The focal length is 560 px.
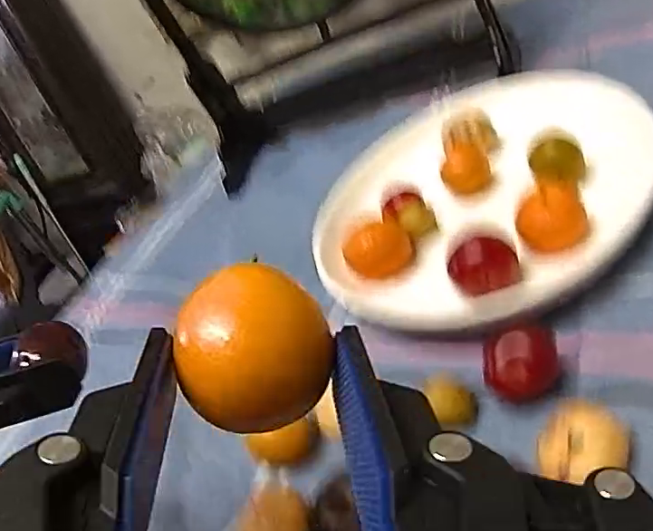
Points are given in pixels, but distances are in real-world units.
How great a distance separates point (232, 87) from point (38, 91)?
48.23 inches

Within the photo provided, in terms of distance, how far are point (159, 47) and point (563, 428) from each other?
1.554 metres

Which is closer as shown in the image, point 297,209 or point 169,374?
point 169,374

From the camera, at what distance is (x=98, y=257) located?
6.438ft

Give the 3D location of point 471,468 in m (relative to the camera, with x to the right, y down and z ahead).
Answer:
(0.022, 0.030, 0.077)

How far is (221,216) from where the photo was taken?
0.600 meters

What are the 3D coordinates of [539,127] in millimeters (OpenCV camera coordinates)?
(168, -103, 403)

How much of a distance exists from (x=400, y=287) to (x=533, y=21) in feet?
1.288

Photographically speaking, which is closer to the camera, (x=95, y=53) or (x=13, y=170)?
(x=95, y=53)

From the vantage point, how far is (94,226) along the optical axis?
1.855 m

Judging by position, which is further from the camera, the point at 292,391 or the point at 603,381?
the point at 603,381

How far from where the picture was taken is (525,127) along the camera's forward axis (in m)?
0.413

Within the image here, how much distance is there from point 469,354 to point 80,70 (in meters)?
1.618

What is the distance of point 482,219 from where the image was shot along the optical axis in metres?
0.378

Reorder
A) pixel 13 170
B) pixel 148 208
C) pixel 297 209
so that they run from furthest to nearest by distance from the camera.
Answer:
pixel 13 170 → pixel 148 208 → pixel 297 209

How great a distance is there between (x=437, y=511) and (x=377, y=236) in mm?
291

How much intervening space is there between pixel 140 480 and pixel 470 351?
248 mm

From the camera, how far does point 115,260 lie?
0.617 metres

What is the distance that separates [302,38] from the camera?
566mm

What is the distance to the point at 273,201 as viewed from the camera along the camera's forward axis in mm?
564

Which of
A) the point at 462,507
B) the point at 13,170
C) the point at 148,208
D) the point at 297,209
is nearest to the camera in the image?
the point at 462,507

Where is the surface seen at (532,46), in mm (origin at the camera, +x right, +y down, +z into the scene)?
(217, -216, 513)

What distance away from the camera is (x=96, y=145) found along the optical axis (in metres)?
1.592
